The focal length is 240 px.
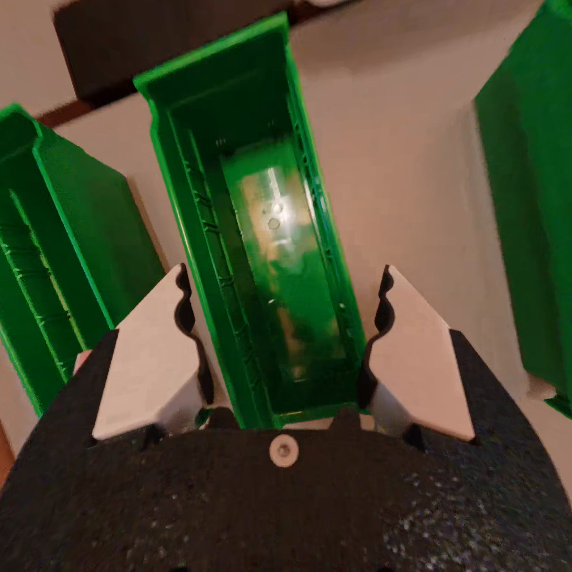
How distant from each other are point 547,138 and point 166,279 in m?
0.25

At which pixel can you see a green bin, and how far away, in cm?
(247, 216), 26.0 cm

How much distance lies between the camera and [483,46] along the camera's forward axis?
217 mm

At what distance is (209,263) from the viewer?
18.6 centimetres

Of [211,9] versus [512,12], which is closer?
[512,12]

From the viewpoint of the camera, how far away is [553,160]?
15.9cm

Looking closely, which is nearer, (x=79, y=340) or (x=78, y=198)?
(x=78, y=198)

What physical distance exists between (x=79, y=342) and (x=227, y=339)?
6.97 inches

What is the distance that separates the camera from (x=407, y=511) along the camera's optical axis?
0.138 ft

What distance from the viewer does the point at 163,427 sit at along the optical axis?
0.06 meters

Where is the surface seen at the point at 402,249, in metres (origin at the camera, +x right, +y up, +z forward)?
(0.118, 0.037, 0.244)

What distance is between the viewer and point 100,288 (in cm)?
18.3

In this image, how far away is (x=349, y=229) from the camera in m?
0.25

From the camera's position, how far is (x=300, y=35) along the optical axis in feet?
0.78

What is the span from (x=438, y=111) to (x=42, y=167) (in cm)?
33.5

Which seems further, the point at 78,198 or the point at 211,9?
the point at 211,9

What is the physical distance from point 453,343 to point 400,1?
0.32 metres

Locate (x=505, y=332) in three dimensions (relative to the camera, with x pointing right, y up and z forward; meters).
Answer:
(0.219, -0.047, 0.240)
